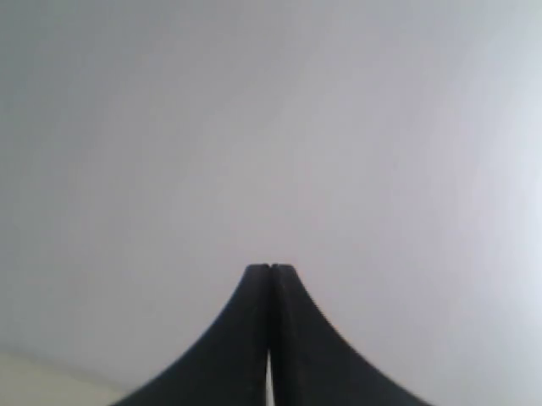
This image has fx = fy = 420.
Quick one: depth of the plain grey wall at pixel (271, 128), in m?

0.406 metres

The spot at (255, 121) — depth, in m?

0.404 metres

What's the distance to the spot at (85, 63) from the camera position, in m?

0.389 metres

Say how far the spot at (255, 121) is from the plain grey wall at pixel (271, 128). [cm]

1.7 centimetres

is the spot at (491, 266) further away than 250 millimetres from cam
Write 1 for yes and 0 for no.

1

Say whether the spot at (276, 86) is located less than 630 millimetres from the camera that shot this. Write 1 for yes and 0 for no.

1

